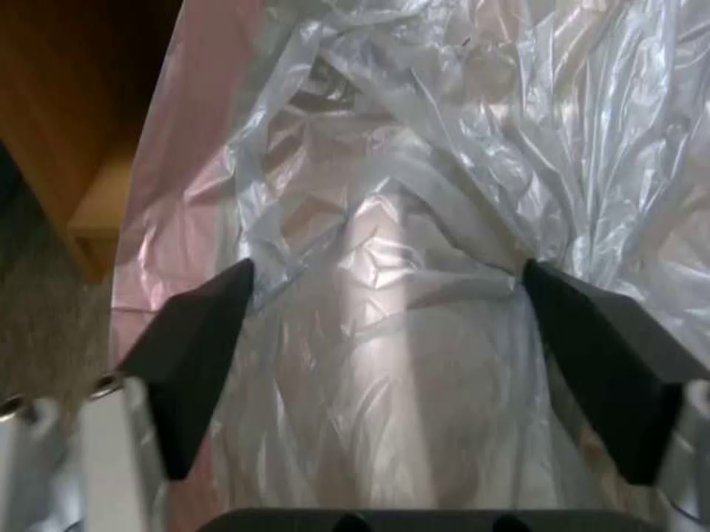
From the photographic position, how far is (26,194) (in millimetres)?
476

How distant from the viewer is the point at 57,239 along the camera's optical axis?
1.471 feet

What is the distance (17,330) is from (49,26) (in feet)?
0.793

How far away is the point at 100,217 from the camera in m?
0.386

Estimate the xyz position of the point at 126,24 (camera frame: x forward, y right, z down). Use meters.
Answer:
(0.473, -0.302, -0.240)

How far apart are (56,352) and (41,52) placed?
0.740 ft

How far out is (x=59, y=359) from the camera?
1.237 feet

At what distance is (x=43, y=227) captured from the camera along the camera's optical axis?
455 mm

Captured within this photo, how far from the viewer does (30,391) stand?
35.9 cm

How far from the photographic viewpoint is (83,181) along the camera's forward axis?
1.307 feet

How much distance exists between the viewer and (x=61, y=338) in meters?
0.389

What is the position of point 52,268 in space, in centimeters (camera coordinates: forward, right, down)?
(42.8, -36.3, 0.2)

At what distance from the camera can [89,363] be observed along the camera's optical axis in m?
0.378

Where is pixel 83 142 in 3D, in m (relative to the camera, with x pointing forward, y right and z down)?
(0.397, -0.301, -0.103)
